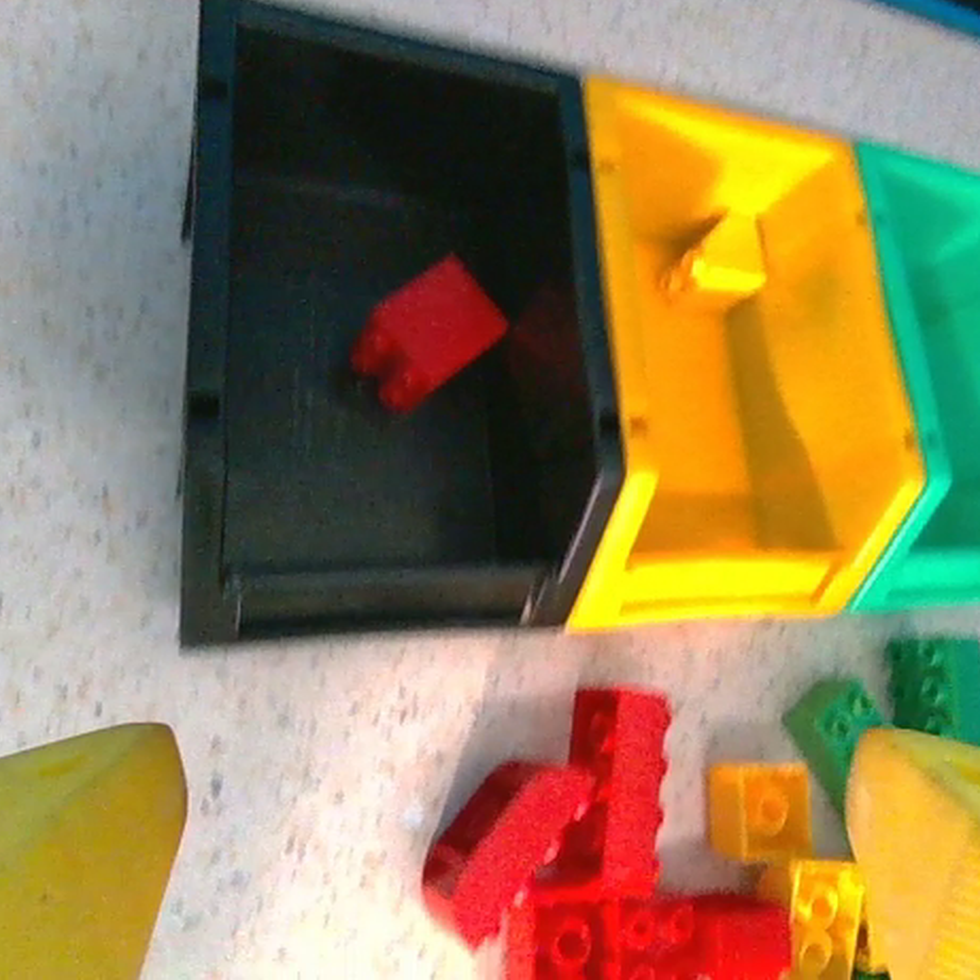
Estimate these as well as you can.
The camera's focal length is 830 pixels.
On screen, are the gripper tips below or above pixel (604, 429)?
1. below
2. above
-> 1.
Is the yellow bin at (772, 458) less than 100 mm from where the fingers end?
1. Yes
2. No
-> 2.
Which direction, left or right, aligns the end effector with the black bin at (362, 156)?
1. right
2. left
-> 2.
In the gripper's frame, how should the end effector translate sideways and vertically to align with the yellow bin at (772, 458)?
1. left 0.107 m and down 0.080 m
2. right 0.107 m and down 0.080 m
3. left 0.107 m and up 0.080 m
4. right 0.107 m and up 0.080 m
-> 2.
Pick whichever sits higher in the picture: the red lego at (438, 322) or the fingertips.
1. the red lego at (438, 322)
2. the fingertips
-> 1.
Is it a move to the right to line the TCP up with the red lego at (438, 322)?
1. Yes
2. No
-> 2.
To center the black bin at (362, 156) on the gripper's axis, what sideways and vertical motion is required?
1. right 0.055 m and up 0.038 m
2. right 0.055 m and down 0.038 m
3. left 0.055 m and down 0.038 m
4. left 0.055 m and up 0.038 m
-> 4.
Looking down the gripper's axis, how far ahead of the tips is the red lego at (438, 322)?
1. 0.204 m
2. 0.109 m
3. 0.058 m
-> 1.
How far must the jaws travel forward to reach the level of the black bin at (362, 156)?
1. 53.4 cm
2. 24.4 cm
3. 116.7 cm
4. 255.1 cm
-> 2.
